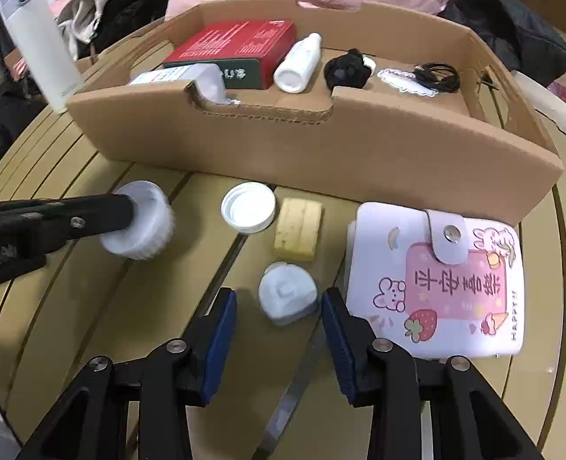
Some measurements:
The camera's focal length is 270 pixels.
<question>Estimate the distance from the camera to the red box at <239, 43>. (Unit: meters) Tell me briefly.</question>
<answer>Approximately 0.196m.</answer>
<question>Distance of the white cap at <248, 206> relative to the cardboard box at <328, 146>? (Unit: meters) Tell me briefly.</question>
<answer>~0.053m</answer>
<question>I'd like the distance from the camera to the white bottle at <299, 63>. (Unit: meters) Tell me briefly.</question>
<answer>It's 0.188m away.</answer>
<question>Depth reading at the yellow sponge at <298, 228>? (Unit: meters) Tell me briefly.</question>
<answer>Looks like 0.134m.</answer>
<question>Any idea how far the small pale blue case at <287, 291> is from the yellow sponge at <298, 228>? (Unit: meters) Tell me briefly.</question>
<answer>Estimated: 0.032m.</answer>
<question>Based on this photo, what's the distance between point <161, 55> and the white bottle at <299, 63>? (Unit: meters) Tell me briefly.</question>
<answer>Roughly 0.238m in a straight line.</answer>
<question>What's the depth of the small pale blue case at <287, 291> in this frame? (Unit: meters) Answer in a sentence.</question>
<answer>The camera is 0.119m from the small pale blue case at <287, 291>.</answer>
<question>Camera distance of point <139, 49>? (Unit: meters) Tell me briefly.</question>
<answer>I'd estimate 0.184m.</answer>
